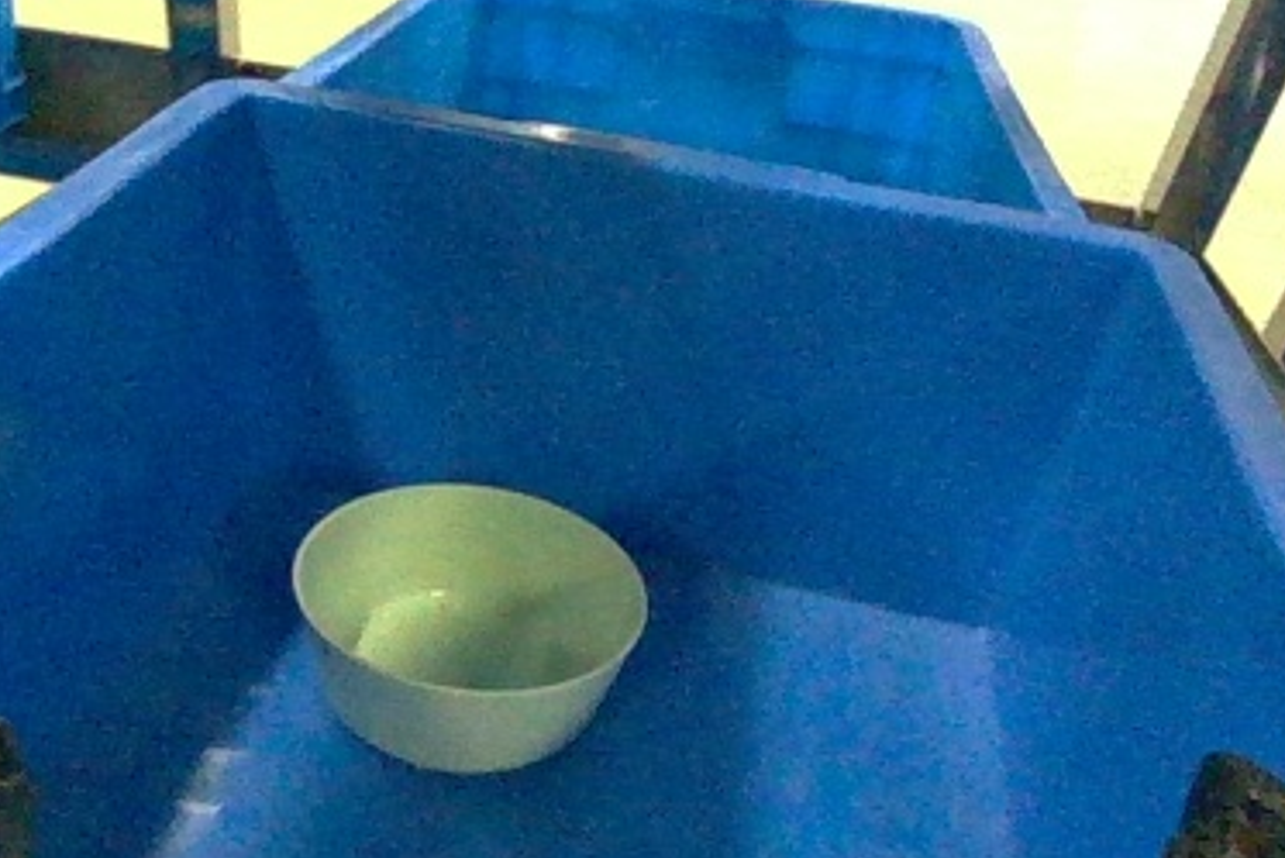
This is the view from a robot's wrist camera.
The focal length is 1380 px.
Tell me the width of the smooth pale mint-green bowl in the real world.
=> 11.6 centimeters
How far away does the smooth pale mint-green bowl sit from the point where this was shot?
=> 53.0 centimeters
